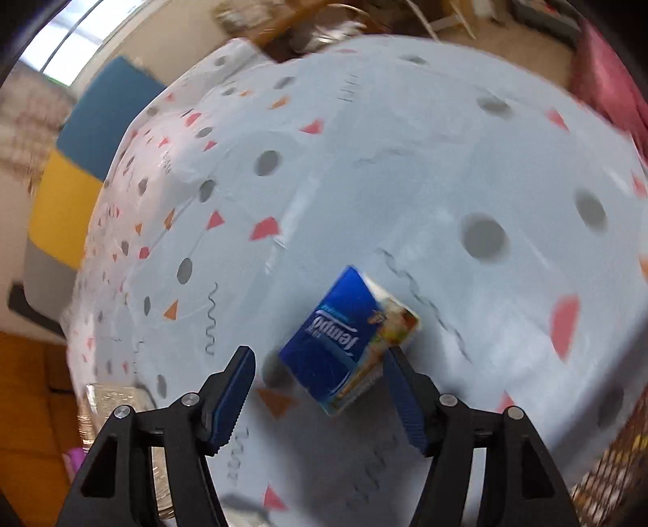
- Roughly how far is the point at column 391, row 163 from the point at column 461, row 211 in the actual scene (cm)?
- My estimate is 6.7 centimeters.
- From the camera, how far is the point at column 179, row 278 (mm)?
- It's roughly 264 millimeters from the lens.
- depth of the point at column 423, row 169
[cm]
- It's about 15.9 centimeters away.
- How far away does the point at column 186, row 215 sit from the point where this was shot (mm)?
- I'd estimate 287 millimeters.
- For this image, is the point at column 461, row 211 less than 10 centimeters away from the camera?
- no
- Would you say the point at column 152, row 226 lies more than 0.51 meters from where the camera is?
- no
